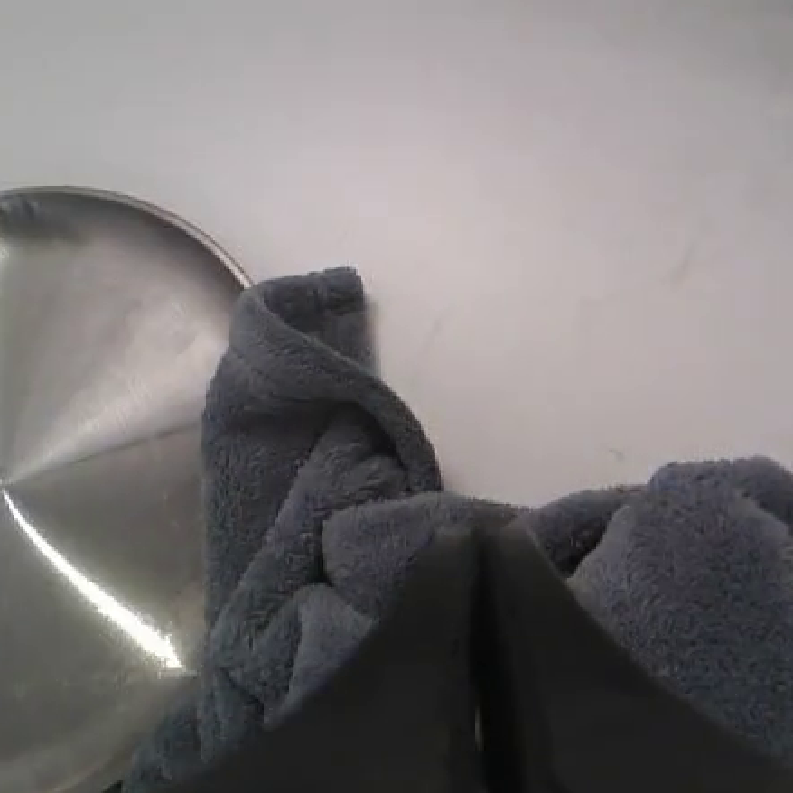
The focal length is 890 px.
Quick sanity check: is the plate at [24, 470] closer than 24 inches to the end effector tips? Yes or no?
yes
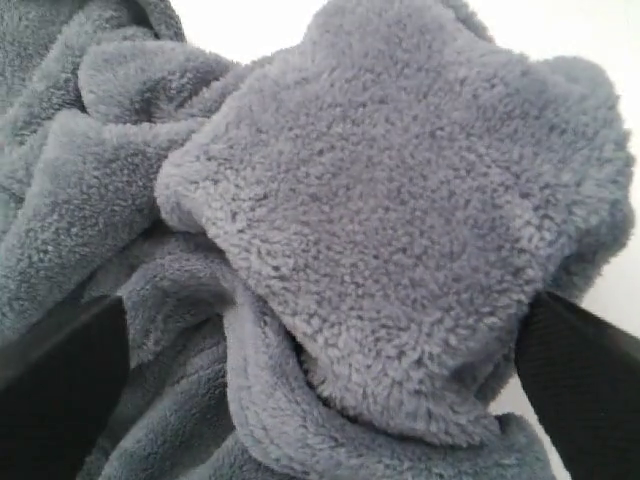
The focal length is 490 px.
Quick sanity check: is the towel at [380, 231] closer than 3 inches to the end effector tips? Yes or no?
yes
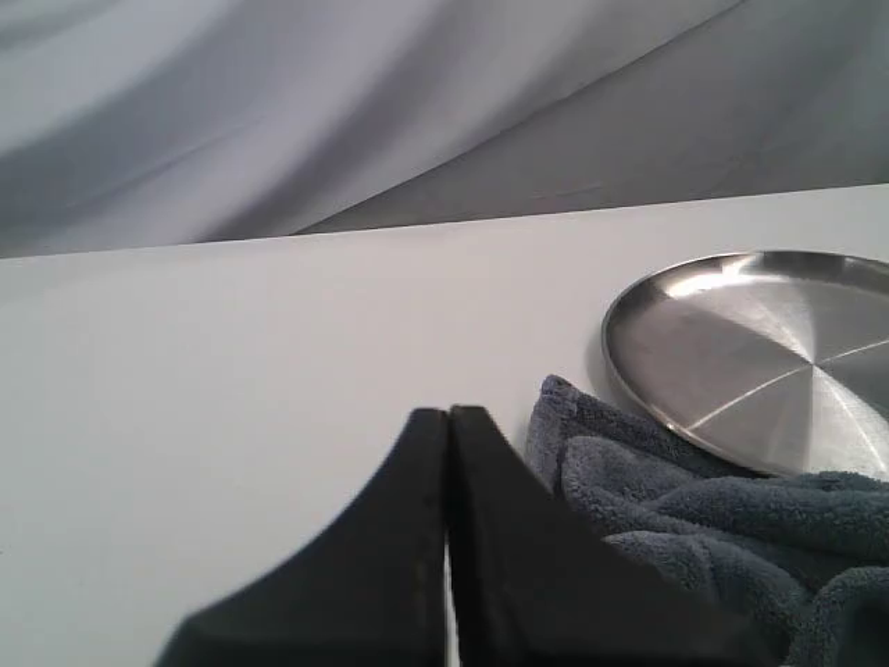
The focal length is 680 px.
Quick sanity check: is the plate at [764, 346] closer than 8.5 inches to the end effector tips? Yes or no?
no
